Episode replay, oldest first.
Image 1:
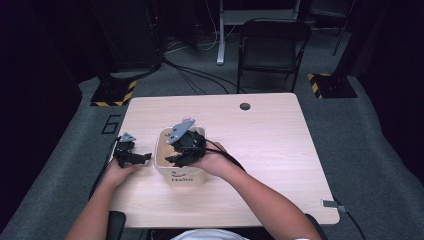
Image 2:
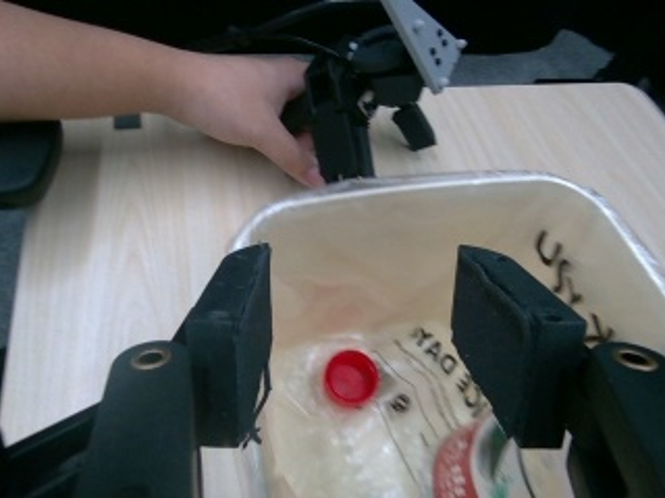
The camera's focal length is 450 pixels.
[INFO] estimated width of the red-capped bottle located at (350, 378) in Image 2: 3.3 cm.
